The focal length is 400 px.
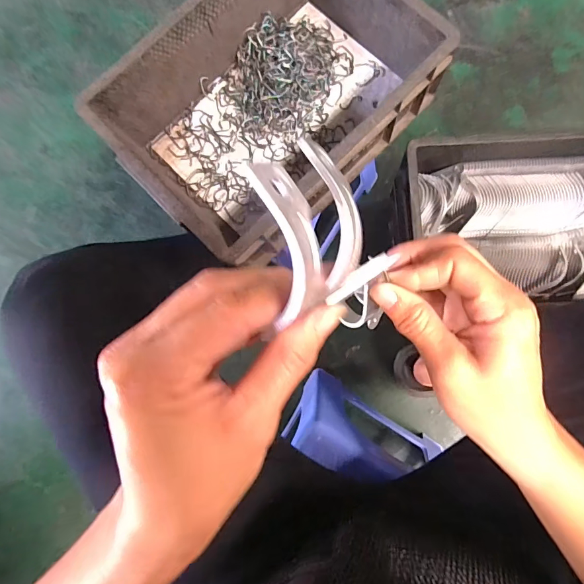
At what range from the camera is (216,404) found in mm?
151

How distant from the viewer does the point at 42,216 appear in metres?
0.821

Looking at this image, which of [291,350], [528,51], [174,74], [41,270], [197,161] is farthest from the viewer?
[528,51]

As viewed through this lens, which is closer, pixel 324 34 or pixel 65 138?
pixel 324 34

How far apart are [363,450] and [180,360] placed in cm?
39.7

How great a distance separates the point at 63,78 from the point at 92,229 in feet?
1.122

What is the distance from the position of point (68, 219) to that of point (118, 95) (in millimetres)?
448

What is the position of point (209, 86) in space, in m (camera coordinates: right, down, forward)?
(-0.107, -0.273, 0.515)

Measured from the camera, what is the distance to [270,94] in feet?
1.617

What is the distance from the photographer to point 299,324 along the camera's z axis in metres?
0.156

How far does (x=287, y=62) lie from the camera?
0.480 m

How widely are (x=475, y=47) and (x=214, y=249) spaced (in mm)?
736

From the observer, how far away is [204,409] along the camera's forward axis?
14.8cm

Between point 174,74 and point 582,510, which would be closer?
point 582,510

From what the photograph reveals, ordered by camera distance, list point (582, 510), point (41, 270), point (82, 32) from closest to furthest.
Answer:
1. point (582, 510)
2. point (41, 270)
3. point (82, 32)

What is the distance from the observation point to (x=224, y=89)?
1.687 feet

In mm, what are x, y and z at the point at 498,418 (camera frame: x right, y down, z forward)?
(101, 62, 191)

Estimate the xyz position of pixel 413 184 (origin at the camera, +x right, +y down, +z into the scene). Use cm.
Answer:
(16.5, -14.6, 51.3)

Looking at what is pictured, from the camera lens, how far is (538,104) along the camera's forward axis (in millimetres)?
727

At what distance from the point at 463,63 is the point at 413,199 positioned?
42.0cm

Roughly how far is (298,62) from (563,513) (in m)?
0.510

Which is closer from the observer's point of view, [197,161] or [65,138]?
[197,161]

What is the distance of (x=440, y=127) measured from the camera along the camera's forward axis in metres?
0.734
